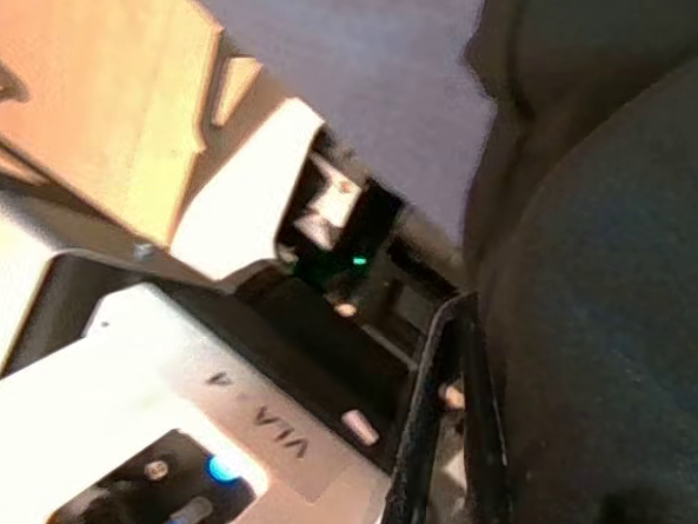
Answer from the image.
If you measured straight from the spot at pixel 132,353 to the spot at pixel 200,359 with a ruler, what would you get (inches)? 1.3 in.
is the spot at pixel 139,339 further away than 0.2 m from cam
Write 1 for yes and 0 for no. 1
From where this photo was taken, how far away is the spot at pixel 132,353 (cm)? 37.6 cm.
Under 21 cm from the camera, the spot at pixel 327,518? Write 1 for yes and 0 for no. 0
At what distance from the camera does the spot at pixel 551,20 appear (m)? 0.136 m.
